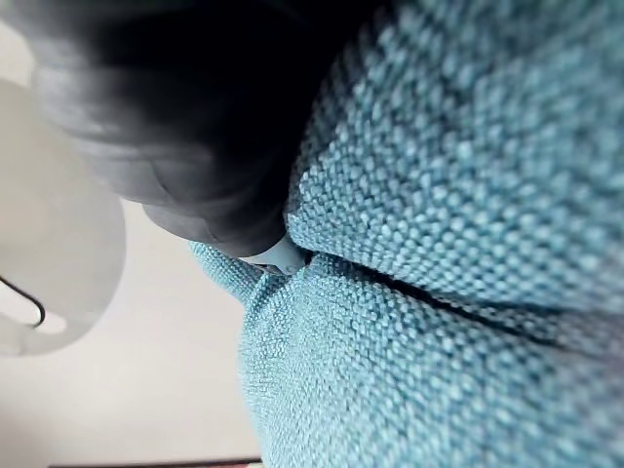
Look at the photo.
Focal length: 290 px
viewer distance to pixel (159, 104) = 4.6 cm
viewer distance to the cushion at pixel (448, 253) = 5.1 cm
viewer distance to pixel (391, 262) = 6.0 cm
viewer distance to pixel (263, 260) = 8.7 cm
